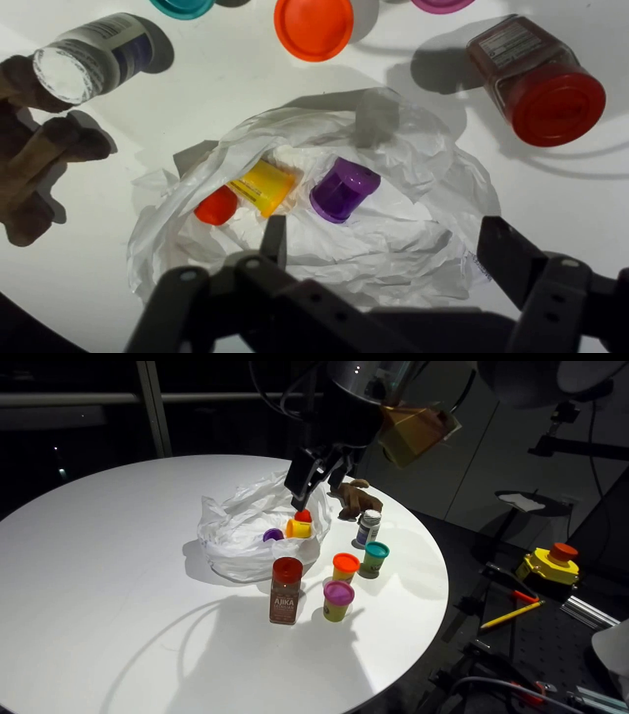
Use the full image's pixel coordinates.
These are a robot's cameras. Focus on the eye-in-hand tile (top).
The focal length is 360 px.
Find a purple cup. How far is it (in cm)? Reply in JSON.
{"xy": [346, 191], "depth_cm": 32.9}
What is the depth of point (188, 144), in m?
0.366
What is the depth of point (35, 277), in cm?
55.8
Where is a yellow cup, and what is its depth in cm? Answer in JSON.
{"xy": [264, 186], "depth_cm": 33.4}
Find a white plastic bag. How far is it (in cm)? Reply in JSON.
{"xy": [437, 161], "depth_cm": 26.0}
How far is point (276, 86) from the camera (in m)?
0.316
